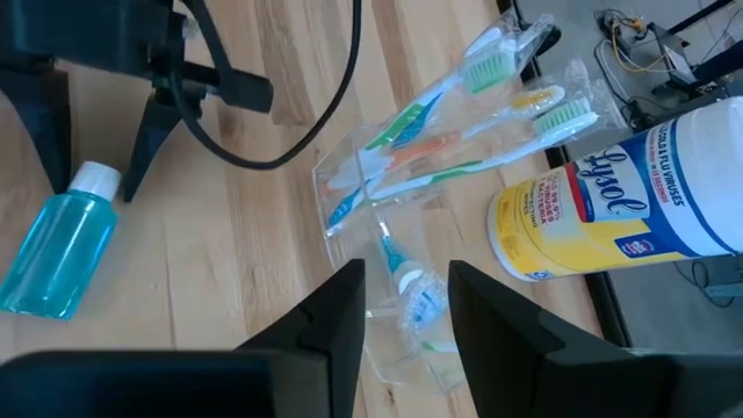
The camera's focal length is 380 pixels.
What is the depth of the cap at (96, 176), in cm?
23.6
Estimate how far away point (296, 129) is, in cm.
32.5
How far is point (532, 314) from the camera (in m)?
0.072
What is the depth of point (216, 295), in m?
0.258
